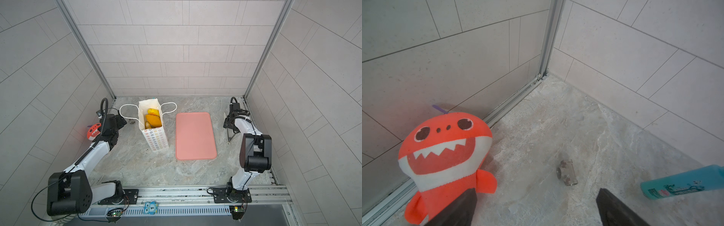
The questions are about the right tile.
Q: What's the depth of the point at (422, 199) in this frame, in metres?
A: 0.163 m
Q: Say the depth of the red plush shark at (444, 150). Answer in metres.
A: 0.164 m
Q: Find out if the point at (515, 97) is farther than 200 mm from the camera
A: Yes
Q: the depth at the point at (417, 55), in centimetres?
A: 16.4 cm
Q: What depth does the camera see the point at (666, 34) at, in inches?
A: 12.0 in
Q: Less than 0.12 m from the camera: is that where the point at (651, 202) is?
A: No
